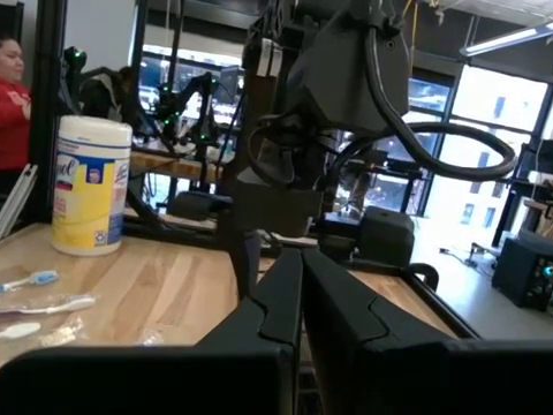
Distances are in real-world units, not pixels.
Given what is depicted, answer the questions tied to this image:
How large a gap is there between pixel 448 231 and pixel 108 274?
4.996 m

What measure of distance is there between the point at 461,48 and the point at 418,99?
75.5 centimetres

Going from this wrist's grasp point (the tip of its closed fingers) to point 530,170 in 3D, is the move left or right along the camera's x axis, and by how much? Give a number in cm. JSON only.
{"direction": "right", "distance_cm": 249.3}

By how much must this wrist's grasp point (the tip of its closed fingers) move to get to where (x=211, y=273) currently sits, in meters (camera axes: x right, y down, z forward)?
(-0.117, 0.092, 0.512)

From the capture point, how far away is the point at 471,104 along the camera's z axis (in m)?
4.888

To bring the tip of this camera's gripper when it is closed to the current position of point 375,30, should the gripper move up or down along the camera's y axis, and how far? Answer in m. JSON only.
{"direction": "up", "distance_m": 0.118}

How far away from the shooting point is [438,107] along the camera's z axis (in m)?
4.840

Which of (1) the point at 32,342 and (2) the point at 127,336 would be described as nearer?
(1) the point at 32,342

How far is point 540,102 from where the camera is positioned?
4.886 metres

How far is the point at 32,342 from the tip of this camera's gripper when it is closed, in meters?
0.382

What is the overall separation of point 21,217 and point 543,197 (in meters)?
4.132

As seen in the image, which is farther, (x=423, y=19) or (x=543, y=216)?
(x=423, y=19)

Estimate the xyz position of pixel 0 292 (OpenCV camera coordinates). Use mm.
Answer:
(-331, 102, 442)

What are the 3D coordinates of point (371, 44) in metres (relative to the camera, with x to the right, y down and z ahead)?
(0.054, -0.092, 0.210)

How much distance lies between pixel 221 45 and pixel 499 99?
3.628 metres

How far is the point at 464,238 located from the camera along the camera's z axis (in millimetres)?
4630

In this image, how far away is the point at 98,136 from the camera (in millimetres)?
550

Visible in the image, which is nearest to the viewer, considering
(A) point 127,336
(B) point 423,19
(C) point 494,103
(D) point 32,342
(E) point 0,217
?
(D) point 32,342

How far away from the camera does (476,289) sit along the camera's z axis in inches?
122.81

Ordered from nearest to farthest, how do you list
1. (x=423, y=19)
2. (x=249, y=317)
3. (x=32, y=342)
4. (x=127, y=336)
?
(x=249, y=317), (x=32, y=342), (x=127, y=336), (x=423, y=19)

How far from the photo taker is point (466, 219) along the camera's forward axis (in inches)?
196.67

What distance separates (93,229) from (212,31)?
4187 mm

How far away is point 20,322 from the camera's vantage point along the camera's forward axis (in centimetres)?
39.8

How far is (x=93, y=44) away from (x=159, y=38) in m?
0.948

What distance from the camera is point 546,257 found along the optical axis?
114.43 inches

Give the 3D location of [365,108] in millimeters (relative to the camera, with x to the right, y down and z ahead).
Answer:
(52, -57, 218)

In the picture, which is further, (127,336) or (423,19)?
(423,19)
